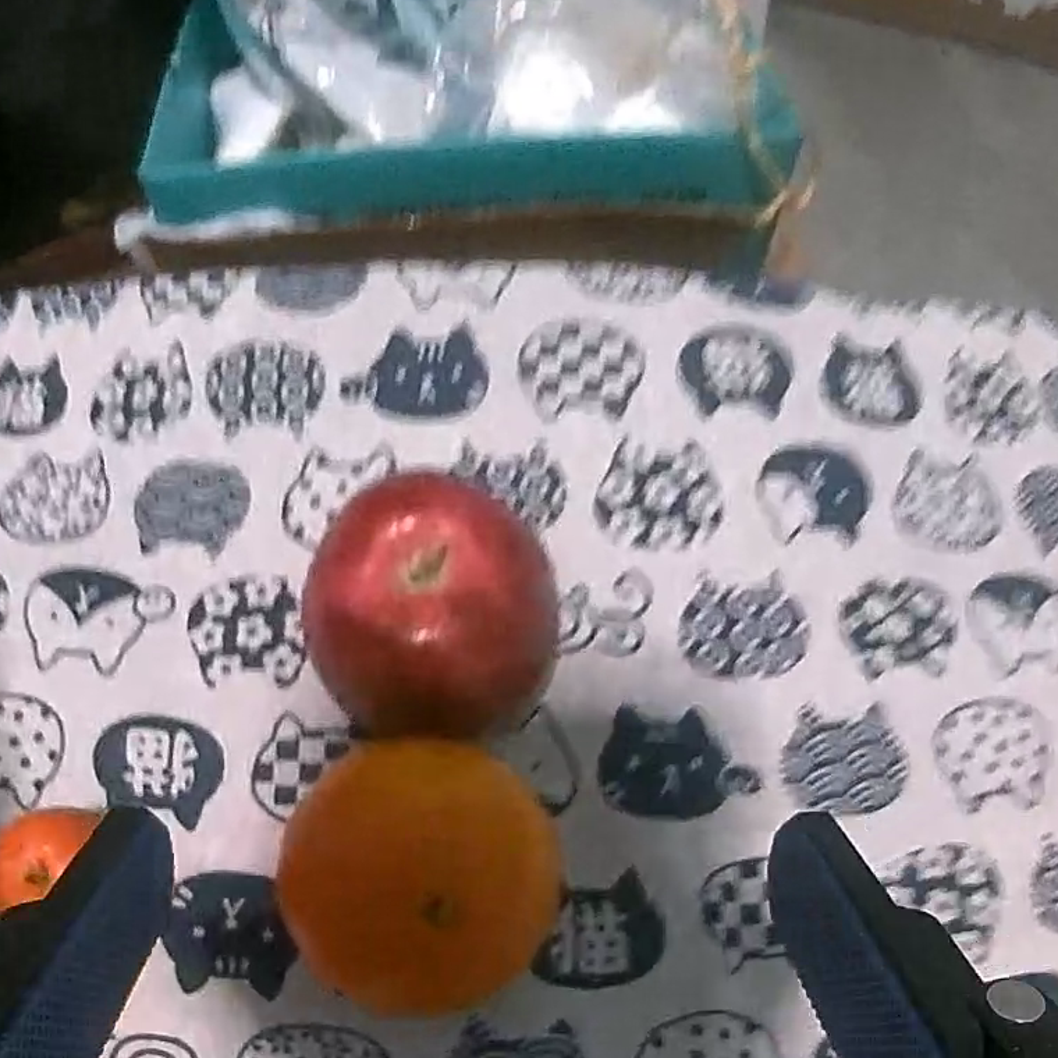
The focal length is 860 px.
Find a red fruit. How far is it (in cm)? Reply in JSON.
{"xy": [426, 609], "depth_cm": 19.7}
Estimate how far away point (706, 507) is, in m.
0.266
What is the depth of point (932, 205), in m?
0.914
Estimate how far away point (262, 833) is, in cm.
22.8
